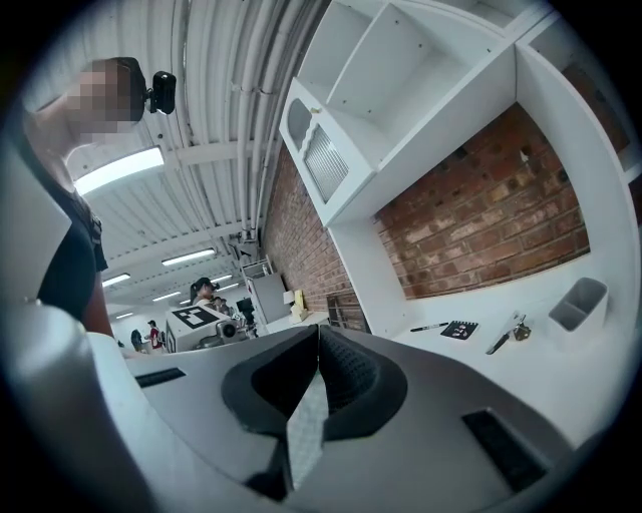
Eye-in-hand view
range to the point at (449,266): 19.2 inches
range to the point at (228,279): 160.9 inches
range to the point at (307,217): 53.6 inches
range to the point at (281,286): 102.9 inches
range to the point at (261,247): 152.1 inches
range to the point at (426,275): 22.8 inches
